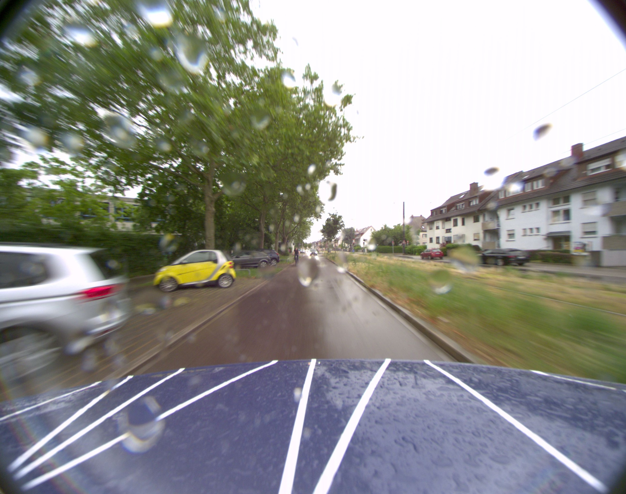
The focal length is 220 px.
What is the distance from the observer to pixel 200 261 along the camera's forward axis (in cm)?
822

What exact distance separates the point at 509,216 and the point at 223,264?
34.9 m

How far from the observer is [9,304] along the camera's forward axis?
8.09ft

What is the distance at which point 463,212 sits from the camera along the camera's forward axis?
35471 mm

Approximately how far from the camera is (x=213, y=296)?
25.3 feet

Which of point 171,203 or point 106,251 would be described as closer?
point 106,251

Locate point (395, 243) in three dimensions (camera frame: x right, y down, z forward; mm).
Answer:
(23314, -1799, 62808)

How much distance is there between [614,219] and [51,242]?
3652cm

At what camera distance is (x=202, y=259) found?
8.16 m

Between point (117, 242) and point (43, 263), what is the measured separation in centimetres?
979

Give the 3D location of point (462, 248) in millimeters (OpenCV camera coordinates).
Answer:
(21301, -149, 31611)

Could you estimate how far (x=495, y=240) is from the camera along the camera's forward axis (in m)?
31.4

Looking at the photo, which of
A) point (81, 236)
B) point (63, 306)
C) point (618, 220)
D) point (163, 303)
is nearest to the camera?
point (63, 306)

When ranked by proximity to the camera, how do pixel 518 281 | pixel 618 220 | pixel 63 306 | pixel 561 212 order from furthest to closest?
pixel 561 212 → pixel 618 220 → pixel 518 281 → pixel 63 306

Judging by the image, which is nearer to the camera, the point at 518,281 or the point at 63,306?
the point at 63,306

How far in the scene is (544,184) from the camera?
25.3m

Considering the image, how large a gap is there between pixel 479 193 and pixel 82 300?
4740 centimetres

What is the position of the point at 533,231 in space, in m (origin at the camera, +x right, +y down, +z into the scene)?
(24.98, -2.00, 25.08)

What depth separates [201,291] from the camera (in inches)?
339

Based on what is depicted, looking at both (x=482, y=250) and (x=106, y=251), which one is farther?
(x=482, y=250)

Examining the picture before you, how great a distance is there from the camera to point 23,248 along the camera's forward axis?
6.94m

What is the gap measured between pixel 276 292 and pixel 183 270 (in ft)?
11.2

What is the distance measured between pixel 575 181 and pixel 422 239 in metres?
51.4
